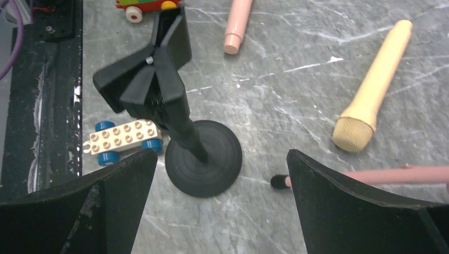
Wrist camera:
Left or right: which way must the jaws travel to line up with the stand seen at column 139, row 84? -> Left.
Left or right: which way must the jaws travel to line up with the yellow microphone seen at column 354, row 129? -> Right.
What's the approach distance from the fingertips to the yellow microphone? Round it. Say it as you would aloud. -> Ten centimetres.
